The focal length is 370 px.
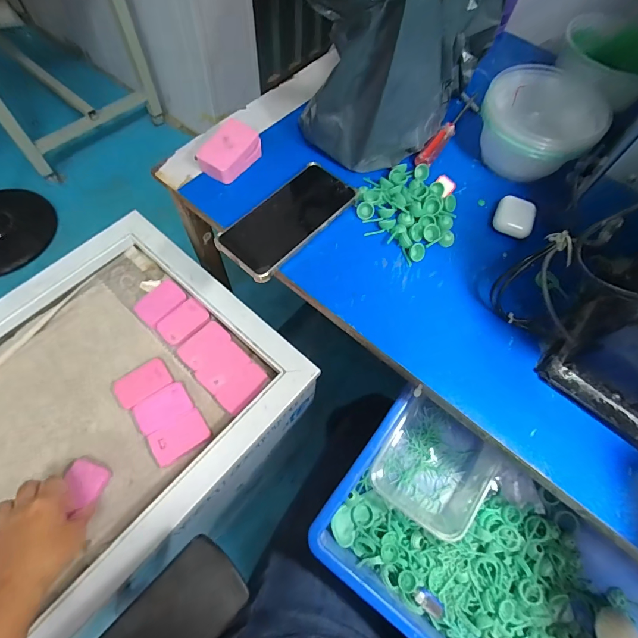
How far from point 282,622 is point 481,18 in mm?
691

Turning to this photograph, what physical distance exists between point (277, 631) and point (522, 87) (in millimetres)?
690

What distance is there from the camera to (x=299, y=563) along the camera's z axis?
42.7 centimetres

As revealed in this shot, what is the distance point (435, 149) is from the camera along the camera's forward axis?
18.41 inches

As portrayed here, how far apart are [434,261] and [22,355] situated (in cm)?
57.6

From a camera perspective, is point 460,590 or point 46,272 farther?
point 46,272

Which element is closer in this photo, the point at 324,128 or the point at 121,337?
the point at 324,128

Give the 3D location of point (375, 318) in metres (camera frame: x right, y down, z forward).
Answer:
(0.059, 0.000, 0.380)

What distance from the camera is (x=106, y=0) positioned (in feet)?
4.041

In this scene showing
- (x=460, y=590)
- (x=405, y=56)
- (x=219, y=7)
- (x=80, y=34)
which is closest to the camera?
(x=405, y=56)

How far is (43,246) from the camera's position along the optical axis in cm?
129.6

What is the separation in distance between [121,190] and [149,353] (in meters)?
1.179

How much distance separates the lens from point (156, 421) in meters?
0.489

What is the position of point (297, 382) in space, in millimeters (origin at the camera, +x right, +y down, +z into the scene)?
(-29, 84, 487)

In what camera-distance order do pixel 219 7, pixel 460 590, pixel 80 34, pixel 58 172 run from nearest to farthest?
pixel 460 590 < pixel 219 7 < pixel 58 172 < pixel 80 34

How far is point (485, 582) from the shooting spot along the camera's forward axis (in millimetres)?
395

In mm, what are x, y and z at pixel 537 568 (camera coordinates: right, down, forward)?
(236, 271, 399)

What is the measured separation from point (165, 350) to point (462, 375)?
415 mm

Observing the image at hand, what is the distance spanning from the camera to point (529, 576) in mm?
391

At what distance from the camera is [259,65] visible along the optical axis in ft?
4.645

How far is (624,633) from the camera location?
1.206 ft

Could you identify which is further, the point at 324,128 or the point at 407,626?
the point at 324,128

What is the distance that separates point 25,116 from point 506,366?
1.964 m
